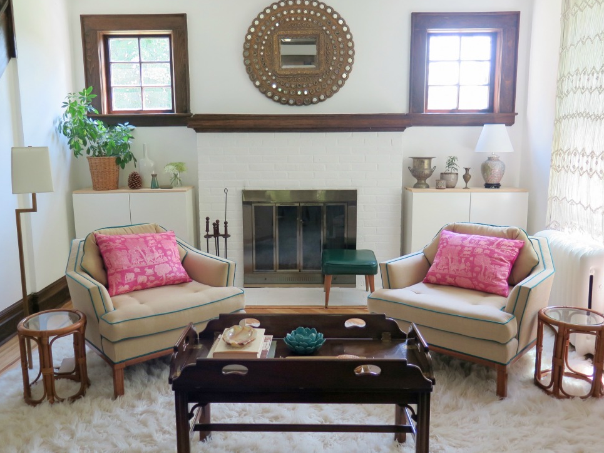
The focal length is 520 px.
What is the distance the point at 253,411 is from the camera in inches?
100.0

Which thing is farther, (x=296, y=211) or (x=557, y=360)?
(x=296, y=211)

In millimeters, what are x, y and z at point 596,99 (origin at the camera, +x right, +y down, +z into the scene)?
(1861, -800, 3327)

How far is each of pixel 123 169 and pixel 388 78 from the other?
2.52 meters

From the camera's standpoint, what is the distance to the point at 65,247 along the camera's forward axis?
14.5ft

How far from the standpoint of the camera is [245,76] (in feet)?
15.2

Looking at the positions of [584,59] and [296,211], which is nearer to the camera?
[584,59]

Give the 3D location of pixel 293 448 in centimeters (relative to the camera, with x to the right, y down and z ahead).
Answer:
(-3, 95, 223)

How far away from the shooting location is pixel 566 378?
2865 mm

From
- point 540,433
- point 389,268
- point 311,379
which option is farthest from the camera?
point 389,268

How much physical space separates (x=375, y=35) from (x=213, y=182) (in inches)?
75.3

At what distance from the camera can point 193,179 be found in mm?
4825

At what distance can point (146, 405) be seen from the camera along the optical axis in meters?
2.57

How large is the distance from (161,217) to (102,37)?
1720 millimetres

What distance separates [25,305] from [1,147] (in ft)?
3.83

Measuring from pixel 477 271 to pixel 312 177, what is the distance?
6.32 feet

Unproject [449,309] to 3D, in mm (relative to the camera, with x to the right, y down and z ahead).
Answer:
(777, 438, 2769)

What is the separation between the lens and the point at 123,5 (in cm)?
455

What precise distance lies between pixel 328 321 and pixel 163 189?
258 centimetres

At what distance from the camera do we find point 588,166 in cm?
341

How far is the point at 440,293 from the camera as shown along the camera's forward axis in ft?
9.98

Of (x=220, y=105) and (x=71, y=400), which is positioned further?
(x=220, y=105)

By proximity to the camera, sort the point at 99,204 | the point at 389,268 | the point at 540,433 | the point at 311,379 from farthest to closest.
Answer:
the point at 99,204 > the point at 389,268 > the point at 540,433 > the point at 311,379
